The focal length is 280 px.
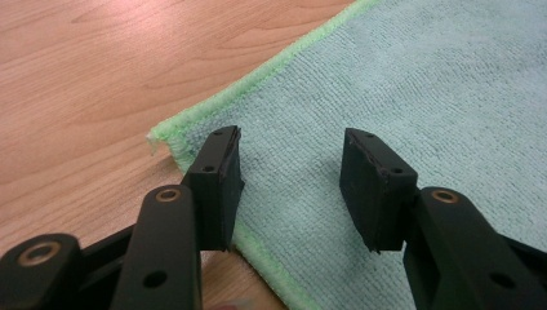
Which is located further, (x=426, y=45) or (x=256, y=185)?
(x=426, y=45)

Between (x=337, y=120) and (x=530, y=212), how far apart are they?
79 millimetres

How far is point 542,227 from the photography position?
101 millimetres

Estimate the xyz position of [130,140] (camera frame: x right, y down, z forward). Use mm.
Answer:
(-57, -6, 112)

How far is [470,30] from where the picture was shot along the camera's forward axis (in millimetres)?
158

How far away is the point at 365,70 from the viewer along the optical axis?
0.131 metres

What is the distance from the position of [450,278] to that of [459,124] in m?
0.091

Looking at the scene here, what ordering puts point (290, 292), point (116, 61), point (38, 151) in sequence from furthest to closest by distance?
point (116, 61) > point (38, 151) > point (290, 292)

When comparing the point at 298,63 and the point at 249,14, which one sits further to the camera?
the point at 249,14

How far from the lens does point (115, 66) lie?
0.126m

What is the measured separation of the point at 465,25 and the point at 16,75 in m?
0.230

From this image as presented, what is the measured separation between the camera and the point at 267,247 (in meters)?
0.089

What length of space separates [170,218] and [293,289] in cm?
4.4

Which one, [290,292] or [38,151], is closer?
[290,292]

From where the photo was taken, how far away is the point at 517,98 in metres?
0.134

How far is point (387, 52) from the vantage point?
139mm

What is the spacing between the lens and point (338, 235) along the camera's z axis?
0.092 meters

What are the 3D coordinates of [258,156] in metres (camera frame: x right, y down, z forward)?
(-0.005, 0.001, 0.102)

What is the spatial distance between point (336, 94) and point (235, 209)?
0.068 m

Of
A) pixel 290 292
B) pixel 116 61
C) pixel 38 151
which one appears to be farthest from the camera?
pixel 116 61

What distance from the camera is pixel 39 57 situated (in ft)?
0.410

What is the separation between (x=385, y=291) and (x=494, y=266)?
0.136 feet

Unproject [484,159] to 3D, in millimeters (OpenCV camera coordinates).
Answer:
(86, 2, 112)
